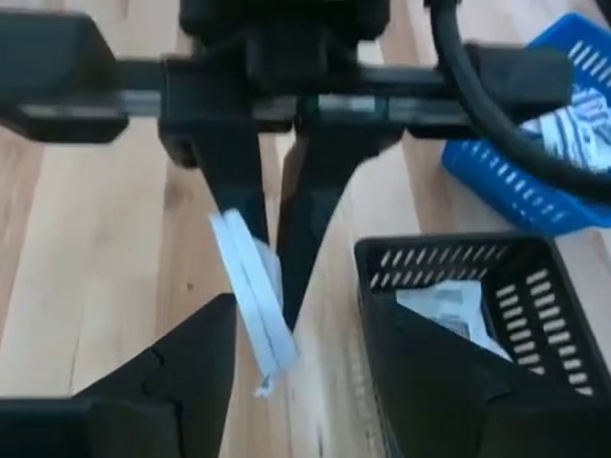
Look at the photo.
remaining stroke from the fingertips to the packet located at (x=254, y=295) - 0.02 m
required lateral move for the packet located at (x=254, y=295) - Left
